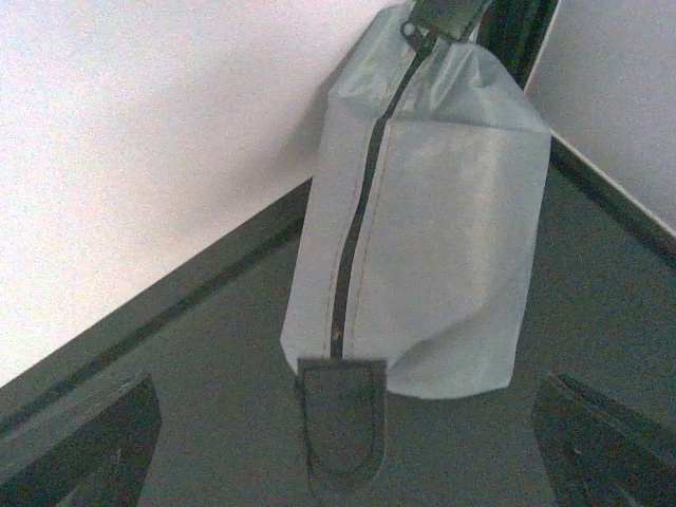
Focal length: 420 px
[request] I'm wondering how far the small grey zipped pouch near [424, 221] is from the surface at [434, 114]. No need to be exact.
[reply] They're about 61 mm apart.
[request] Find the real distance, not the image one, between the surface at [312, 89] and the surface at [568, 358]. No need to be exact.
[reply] It's about 188 mm.
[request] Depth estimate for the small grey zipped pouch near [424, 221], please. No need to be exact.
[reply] Close to 155 mm.
